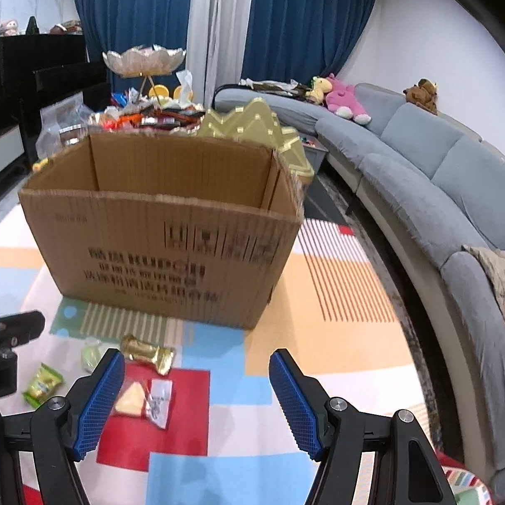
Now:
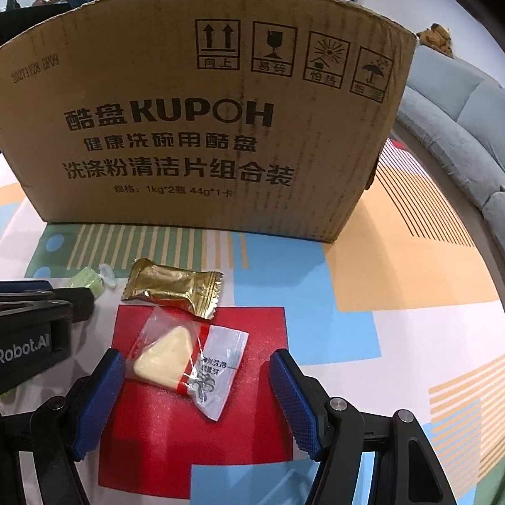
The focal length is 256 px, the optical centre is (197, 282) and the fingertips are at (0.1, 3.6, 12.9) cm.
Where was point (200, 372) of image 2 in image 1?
[153, 405]
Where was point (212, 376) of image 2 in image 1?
[163, 404]
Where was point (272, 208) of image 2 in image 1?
[208, 312]
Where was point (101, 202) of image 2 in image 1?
[104, 293]
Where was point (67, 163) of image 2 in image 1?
[86, 271]
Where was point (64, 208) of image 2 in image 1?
[77, 289]
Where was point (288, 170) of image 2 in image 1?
[215, 296]
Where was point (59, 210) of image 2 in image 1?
[73, 289]
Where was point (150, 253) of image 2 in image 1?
[133, 329]
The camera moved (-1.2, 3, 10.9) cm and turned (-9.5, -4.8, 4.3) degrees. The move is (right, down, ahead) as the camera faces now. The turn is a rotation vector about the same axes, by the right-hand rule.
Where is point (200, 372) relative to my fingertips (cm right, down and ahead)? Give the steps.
In image 1: (153, 405)
Lens distortion: too large to triangulate
Depth by eye ≈ 11.6 cm
Right of the camera ≈ 0.1 cm
Down from the camera ≈ 4.3 cm
Offset = (right, down, depth) - fingertips = (0.1, 4.3, 11.6) - (0.1, 3.6, 12.9) = (0.0, 0.7, -1.3) cm
Would the fingertips close on that exact spot? yes
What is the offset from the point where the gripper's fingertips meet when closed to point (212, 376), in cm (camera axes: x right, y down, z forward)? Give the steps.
In image 1: (163, 404)
Lens distortion: too large to triangulate
Depth by eye ≈ 11.5 cm
Right of the camera ≈ 0.7 cm
Down from the camera ≈ 4.4 cm
Offset = (right, down, depth) - fingertips = (0.7, 4.4, 11.5) - (0.1, 3.6, 12.9) = (0.6, 0.8, -1.4) cm
Would the fingertips close on that exact spot? yes
